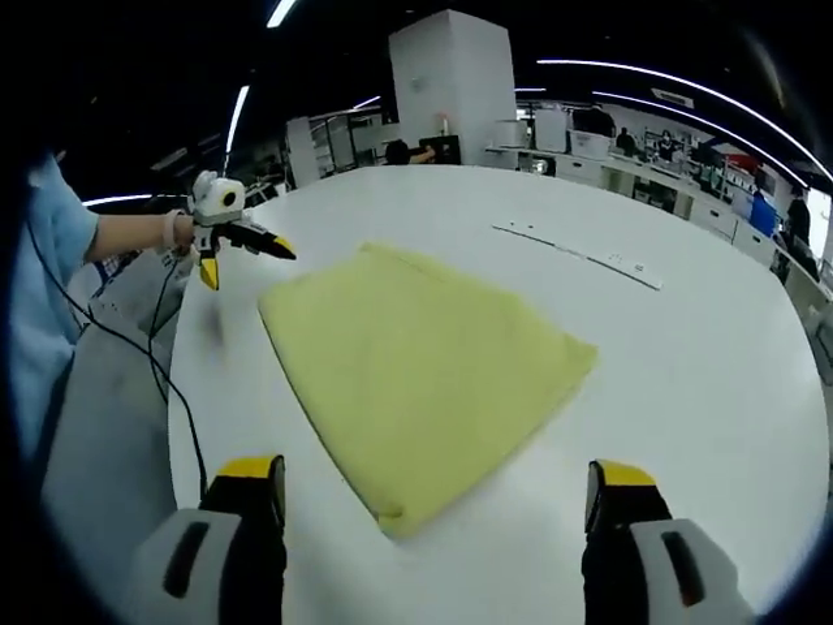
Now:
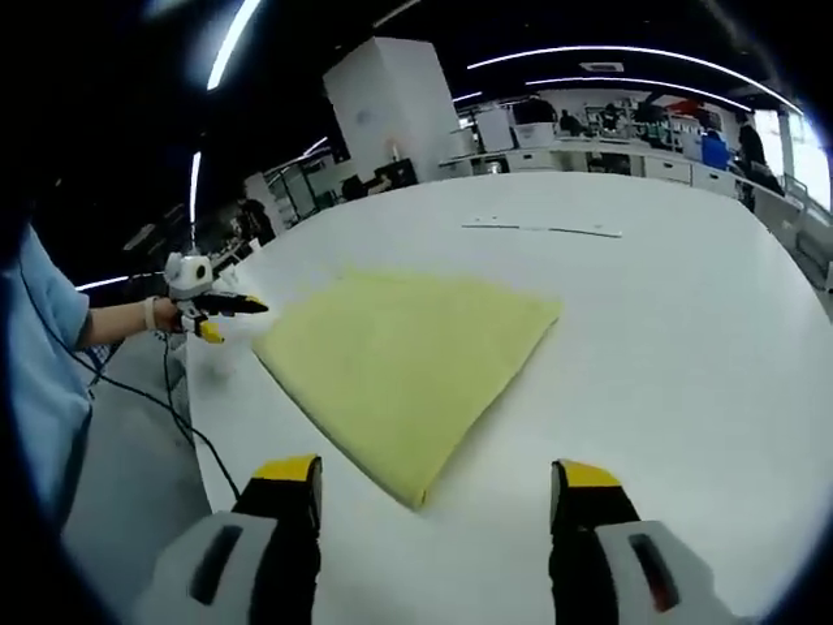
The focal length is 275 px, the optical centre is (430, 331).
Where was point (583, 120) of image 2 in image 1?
[640, 143]
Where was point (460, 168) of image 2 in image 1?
[506, 158]
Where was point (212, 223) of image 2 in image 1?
[246, 157]
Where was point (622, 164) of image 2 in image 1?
[668, 197]
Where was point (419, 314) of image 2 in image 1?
[429, 322]
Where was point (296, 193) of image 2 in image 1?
[337, 144]
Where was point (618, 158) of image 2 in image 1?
[666, 190]
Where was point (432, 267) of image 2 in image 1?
[455, 267]
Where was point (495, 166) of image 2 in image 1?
[541, 163]
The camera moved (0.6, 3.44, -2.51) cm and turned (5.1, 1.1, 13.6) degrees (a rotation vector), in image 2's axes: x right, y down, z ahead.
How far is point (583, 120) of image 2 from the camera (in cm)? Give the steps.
Same point in image 1: (640, 143)
Lens distortion: too large to triangulate
Estimated depth ≈ 318.8 cm
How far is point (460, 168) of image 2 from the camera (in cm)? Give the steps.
Same point in image 1: (506, 158)
Lens distortion: too large to triangulate
Estimated depth ≈ 236.2 cm
